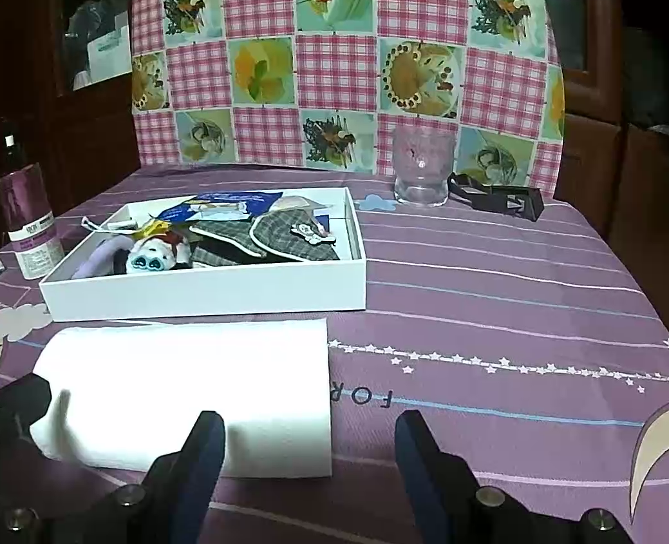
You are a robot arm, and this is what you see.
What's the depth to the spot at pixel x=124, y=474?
The camera is 16 cm from the spot at pixel x=124, y=474.

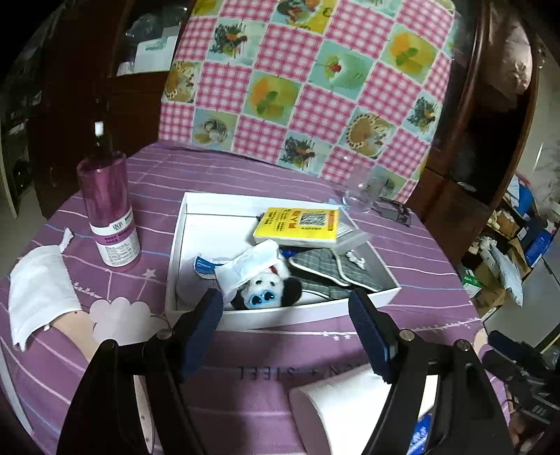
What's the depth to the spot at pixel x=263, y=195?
The camera is 42 cm from the spot at pixel x=263, y=195.

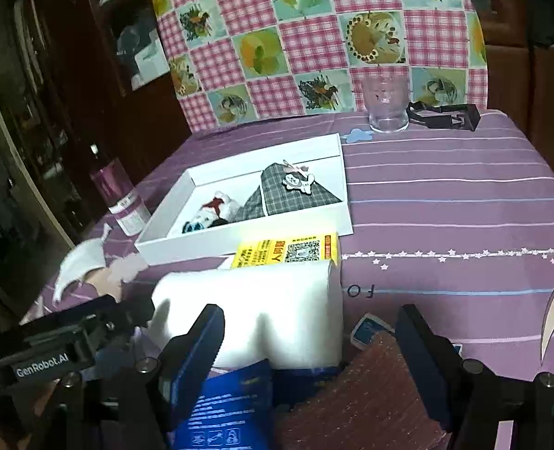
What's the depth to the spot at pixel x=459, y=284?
The camera is 20 cm from the spot at pixel x=459, y=284.

